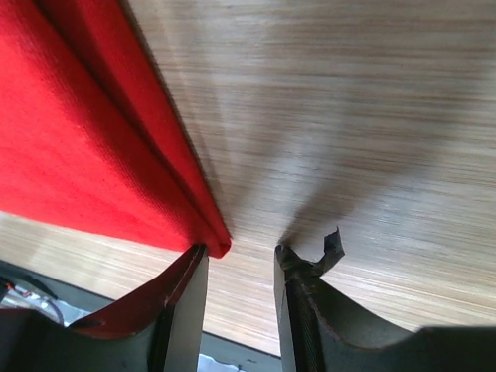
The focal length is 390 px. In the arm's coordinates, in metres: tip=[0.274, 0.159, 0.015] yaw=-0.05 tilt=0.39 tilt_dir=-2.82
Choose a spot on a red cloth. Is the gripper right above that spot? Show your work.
Red cloth: pixel (54, 127)
Going straight down, the gripper lands at: (245, 238)
Gap right in the picture ≈ -0.051 m
Gap up in the picture ≈ 0.058 m
Picture right, in the arm's axes = (cos(yaw), sin(yaw)) = (cos(-0.05), sin(-0.05)) = (0.999, -0.050)
Picture up, in the arm's axes = (-sin(yaw), cos(yaw)) = (0.050, 0.999)
Move = gap right × picture right + gap up × picture up = -0.051 × (0.999, -0.050) + 0.058 × (0.050, 0.999) = (-0.048, 0.060) m
New position = tip + move = (0.274, 0.159) + (-0.048, 0.060) = (0.226, 0.219) m
Length of the move = √((-0.048)² + 0.060²) = 0.077 m
Lined up (within 0.02 m)? 0.077 ≥ 0.02, so no
